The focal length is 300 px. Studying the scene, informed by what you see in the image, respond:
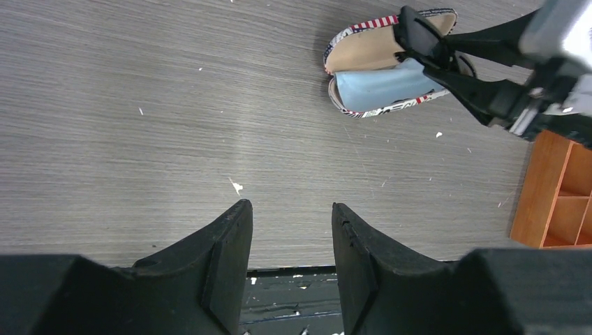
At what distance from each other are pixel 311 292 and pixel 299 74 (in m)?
0.274

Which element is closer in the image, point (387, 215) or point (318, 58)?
point (318, 58)

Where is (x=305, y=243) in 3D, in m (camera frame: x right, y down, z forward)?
(0.012, 0.092, 0.378)

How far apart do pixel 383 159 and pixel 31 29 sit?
375 mm

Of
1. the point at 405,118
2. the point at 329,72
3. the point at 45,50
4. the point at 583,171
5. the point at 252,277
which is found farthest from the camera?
the point at 583,171

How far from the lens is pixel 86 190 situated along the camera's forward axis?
0.936 feet

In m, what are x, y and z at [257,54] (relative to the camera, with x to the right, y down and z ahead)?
(-0.039, -0.119, 0.310)

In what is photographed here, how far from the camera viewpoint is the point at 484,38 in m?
0.232

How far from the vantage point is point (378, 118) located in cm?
37.4

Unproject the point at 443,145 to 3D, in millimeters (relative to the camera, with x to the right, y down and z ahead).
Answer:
(206, -34, 419)

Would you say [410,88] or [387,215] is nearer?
[410,88]

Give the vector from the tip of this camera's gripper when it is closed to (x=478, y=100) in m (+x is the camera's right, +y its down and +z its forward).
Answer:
(0.131, -0.066, 0.062)

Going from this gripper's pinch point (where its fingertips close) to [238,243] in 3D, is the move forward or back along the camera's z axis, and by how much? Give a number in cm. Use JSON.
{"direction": "back", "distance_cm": 3.9}

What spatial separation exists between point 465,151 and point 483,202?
0.098 meters

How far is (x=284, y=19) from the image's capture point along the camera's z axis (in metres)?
0.311

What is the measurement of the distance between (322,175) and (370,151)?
0.229 ft

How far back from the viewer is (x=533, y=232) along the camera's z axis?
1.562 feet

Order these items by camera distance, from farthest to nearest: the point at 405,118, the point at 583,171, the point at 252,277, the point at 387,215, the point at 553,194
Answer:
1. the point at 583,171
2. the point at 553,194
3. the point at 387,215
4. the point at 405,118
5. the point at 252,277

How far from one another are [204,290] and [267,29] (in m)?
0.293

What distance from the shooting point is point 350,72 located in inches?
13.01

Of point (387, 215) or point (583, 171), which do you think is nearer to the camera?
point (387, 215)

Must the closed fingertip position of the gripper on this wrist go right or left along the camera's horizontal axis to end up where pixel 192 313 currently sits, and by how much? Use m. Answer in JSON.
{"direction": "left", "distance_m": 0.019}

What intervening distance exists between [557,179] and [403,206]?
0.810 ft

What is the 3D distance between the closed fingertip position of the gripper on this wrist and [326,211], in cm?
23.5

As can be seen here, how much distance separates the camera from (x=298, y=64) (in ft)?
1.071

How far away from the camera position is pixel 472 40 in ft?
0.794

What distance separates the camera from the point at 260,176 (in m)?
0.340
